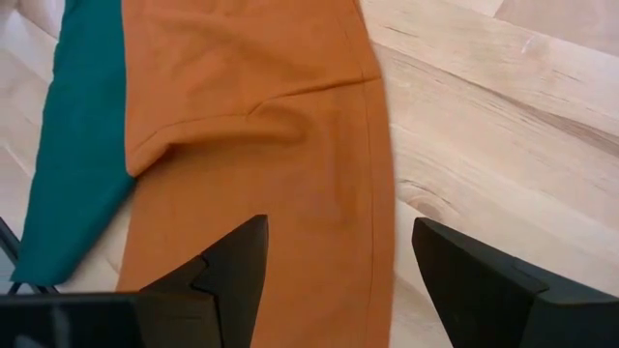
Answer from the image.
How far ahead, along the approach direction, is the orange cloth at (x=262, y=145) from the gripper fingers? No need to be exact. Use a full sentence.
Along the gripper's pointing direction, the orange cloth at (x=262, y=145) lies ahead of the fingertips by 0.14 m.
Looking down from my wrist, is the orange cloth at (x=262, y=145) off to my left? (yes/no)
Yes.
